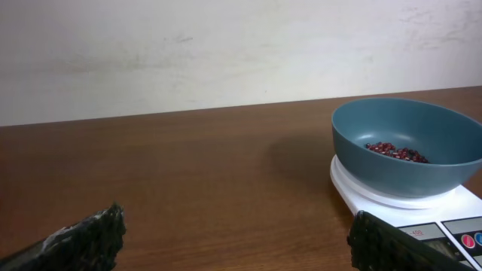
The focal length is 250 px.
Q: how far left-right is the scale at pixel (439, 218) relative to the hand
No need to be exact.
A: right 22 cm
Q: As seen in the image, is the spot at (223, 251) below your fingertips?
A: yes
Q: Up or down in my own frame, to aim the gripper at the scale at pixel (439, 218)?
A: down
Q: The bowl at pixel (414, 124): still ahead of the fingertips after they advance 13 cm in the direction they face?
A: yes
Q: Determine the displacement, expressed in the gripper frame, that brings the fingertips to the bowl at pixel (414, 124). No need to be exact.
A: right 25 cm, down 7 cm, forward 26 cm
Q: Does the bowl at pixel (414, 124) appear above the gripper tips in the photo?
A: yes
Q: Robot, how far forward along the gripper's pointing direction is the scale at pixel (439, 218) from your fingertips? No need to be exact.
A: about 13 cm
